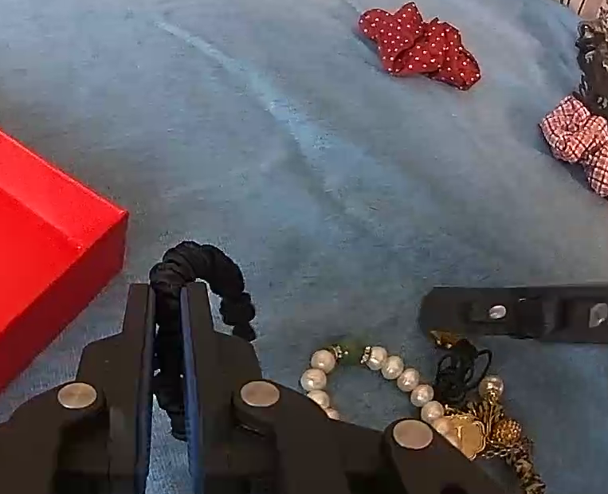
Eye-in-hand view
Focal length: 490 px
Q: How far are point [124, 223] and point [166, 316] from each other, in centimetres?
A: 6.2 centimetres
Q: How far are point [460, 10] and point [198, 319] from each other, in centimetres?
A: 49.5 centimetres
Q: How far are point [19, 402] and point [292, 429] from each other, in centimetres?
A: 11.4 centimetres
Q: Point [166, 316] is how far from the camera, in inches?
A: 4.5 inches
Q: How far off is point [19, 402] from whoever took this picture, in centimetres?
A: 14.1 centimetres
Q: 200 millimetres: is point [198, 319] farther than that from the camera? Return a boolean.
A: false
